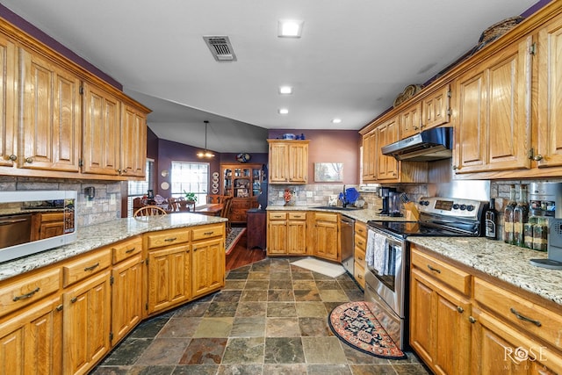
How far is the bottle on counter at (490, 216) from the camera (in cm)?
175.2
